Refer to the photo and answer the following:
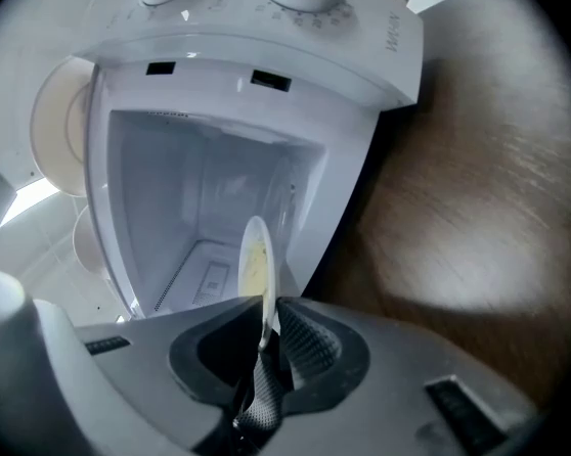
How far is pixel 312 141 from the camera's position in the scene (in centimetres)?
9.5

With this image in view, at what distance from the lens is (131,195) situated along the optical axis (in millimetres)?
112

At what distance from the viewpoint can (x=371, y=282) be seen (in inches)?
3.98

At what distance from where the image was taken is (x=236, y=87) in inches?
2.78

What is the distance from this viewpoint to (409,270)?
0.251 feet

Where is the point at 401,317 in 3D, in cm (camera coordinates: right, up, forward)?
(6.7, -5.2, 7.2)

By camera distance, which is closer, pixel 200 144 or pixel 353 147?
pixel 353 147

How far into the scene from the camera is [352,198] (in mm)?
134

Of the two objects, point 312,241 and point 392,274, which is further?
point 312,241

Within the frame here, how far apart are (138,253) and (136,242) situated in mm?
16

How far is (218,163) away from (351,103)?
11.84 inches

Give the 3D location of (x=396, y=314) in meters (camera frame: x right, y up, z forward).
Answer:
(0.066, -0.051, 0.076)

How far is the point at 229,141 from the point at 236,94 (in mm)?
246

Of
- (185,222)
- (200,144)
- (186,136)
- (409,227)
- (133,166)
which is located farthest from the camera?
(185,222)

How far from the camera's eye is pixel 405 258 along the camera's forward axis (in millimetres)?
81

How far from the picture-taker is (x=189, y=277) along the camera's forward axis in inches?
11.13

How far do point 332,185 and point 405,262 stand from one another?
0.230 feet

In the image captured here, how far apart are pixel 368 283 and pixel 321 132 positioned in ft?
0.360

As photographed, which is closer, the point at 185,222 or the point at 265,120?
the point at 265,120

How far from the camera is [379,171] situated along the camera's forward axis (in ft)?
0.363

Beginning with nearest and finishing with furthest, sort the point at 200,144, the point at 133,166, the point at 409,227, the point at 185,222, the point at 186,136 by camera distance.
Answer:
the point at 409,227 → the point at 133,166 → the point at 186,136 → the point at 200,144 → the point at 185,222

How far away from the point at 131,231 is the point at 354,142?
0.227 m

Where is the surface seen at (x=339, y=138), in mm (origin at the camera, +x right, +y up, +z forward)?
(37, 60, 93)
